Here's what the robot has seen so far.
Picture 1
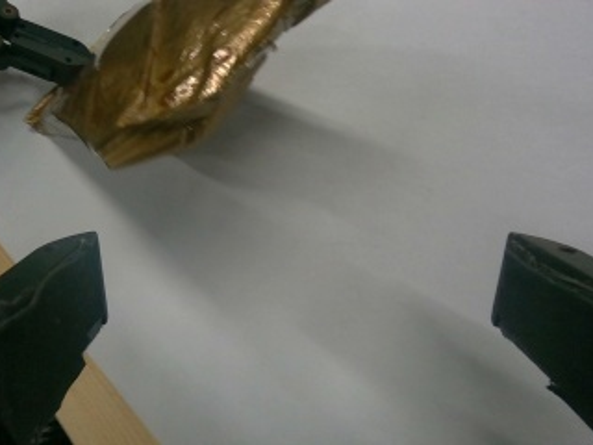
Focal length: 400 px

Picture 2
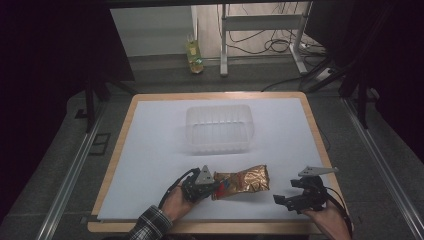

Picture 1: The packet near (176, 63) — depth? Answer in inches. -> 4.6 inches
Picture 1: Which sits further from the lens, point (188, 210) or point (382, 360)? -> Point (188, 210)
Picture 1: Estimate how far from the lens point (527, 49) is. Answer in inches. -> 6.5 inches
